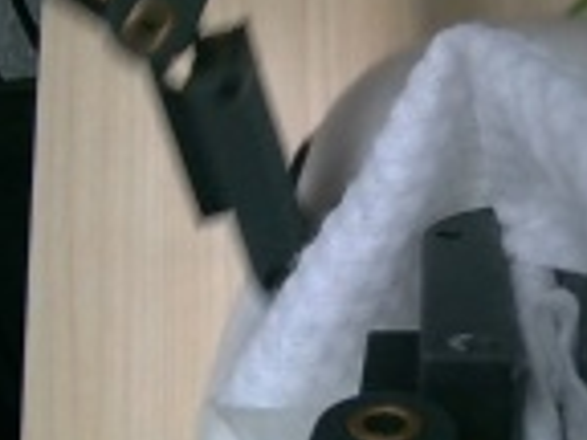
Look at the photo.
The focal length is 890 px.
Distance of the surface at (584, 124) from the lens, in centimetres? Approximately 10.3 cm.
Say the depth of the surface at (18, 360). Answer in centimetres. It's about 36.1 cm away.
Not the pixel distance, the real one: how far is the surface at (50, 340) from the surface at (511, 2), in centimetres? Roughly 15.5 cm in a straight line.
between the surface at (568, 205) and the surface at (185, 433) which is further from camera The surface at (185, 433) is the farther one.
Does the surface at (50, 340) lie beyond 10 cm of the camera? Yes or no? yes
